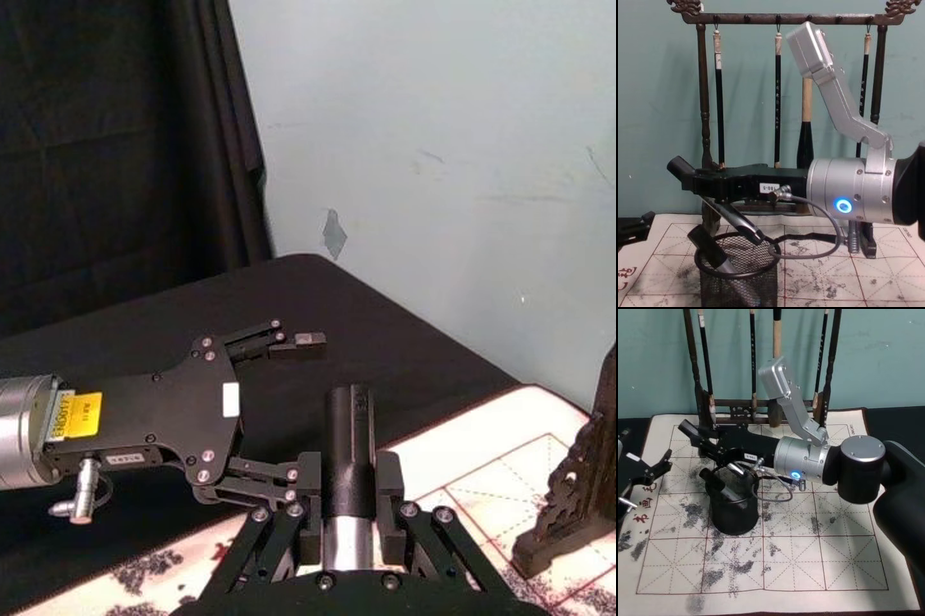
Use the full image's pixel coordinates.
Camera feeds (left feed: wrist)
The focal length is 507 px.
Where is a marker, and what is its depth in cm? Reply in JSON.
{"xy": [352, 479], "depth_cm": 15.6}
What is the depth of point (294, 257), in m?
0.76
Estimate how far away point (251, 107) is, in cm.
82.1
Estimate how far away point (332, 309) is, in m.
0.60
